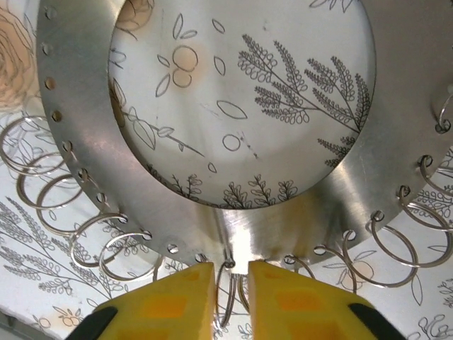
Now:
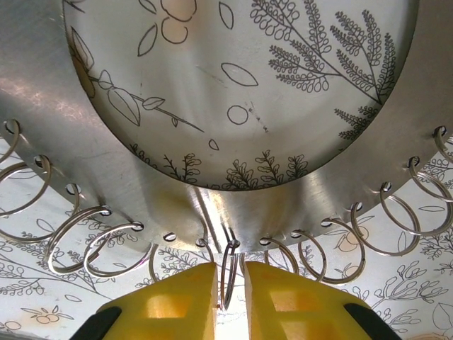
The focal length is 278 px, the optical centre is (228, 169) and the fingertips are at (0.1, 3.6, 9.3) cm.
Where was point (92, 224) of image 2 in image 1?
[114, 232]
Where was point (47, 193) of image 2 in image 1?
[83, 200]
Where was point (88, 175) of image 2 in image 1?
[113, 187]
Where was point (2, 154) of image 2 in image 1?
[53, 167]
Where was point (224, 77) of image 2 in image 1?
[219, 112]
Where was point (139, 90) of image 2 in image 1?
[155, 121]
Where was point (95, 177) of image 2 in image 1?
[118, 189]
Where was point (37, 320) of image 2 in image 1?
[63, 321]
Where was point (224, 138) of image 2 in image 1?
[221, 162]
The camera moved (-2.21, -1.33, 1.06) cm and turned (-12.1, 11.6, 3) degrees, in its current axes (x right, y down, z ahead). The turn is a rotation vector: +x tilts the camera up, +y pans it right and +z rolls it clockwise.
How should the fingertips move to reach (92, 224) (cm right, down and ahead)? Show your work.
In image 1: (114, 232)
Lens distortion: small
Without the rotation = (114, 232) rotated by (12.1, -11.6, -3) degrees = (48, 184)
Shift in x = 48 − 92 = -44 px
Pixels from centre = 48 − 228 = -180 px
Depth = (focal length × move right − pixels from centre × move ahead) ÷ shift = (278 × (-2.21) − (-180) × 1.06) ÷ (-44) = (-614.38 − (-190.8)) ÷ (-44) = -423.58 ÷ (-44) = 9.6 cm
Right of the camera = (x − centre x) × depth ÷ focal length = (92 − 228) × 9.6 ÷ 278 = -4.7 cm
Down from the camera = (y − centre y) × depth ÷ focal length = (224 − 169) × 9.6 ÷ 278 = 1.9 cm
From the fingertips = (right, down, depth) − fingertips = (-4.7, 1.9, 9.6) − (0.1, 3.6, 9.3) = (-4.8, -1.7, 0.3) cm
Between the fingers? maybe
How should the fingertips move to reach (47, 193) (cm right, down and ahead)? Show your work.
In image 1: (83, 200)
Lens distortion: small
Without the rotation = (83, 200) rotated by (12.1, -11.6, -3) degrees = (3, 151)
Shift in x = 3 − 47 = -44 px
Pixels from centre = 3 − 228 = -225 px
Depth = (focal length × move right − pixels from centre × move ahead) ÷ shift = (278 × (-2.21) − (-225) × 1.06) ÷ (-44) = (-614.38 − (-238.5)) ÷ (-44) = -375.88 ÷ (-44) = 8.5 cm
Right of the camera = (x − centre x) × depth ÷ focal length = (47 − 228) × 8.5 ÷ 278 = -5.5 cm
Down from the camera = (y − centre y) × depth ÷ focal length = (193 − 169) × 8.5 ÷ 278 = 0.7 cm
From the fingertips = (right, down, depth) − fingertips = (-5.5, 0.7, 8.5) − (0.1, 3.6, 9.3) = (-5.6, -2.9, -0.8) cm
Between the fingers? no
